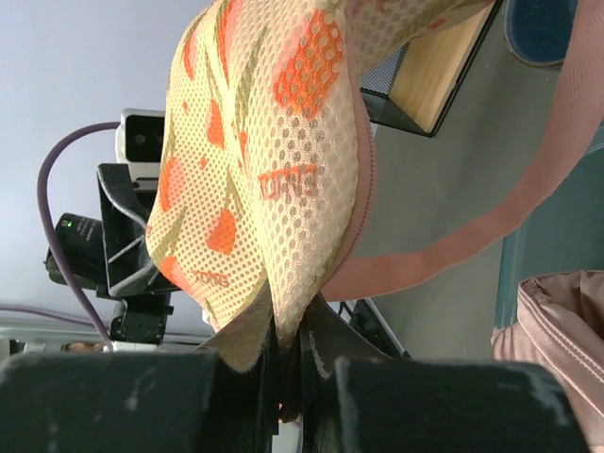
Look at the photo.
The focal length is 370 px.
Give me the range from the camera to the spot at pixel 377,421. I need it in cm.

I'd estimate 3.0 cm.

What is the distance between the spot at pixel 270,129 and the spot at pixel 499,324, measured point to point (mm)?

It's about 253 mm.

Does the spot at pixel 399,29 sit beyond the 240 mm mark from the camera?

no

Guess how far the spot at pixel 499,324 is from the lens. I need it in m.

Its depth is about 0.268 m.

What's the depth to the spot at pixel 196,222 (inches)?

Its depth is about 5.9 in.

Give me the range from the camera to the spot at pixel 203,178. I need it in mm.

Maybe 147 mm.

